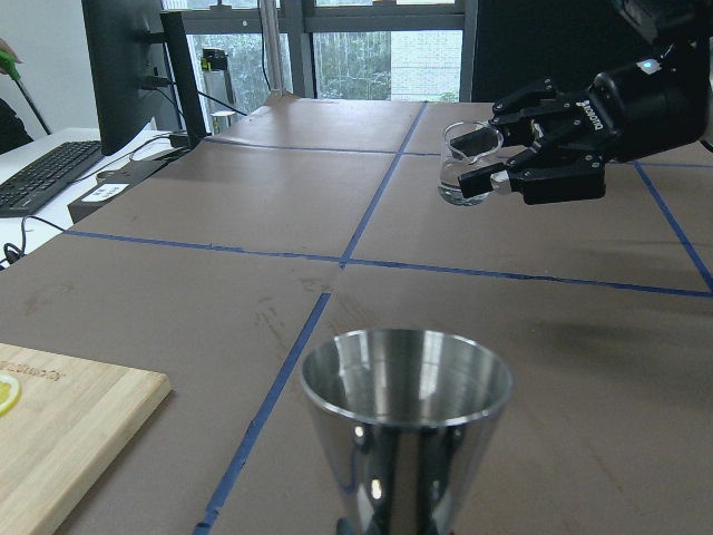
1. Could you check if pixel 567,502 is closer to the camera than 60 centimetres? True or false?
true
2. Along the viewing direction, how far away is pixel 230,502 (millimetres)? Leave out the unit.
344
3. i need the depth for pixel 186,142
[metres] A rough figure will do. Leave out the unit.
1.28
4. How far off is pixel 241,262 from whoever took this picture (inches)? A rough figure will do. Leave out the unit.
24
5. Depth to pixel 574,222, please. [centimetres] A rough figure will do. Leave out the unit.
68
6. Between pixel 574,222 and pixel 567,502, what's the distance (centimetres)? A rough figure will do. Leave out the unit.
43
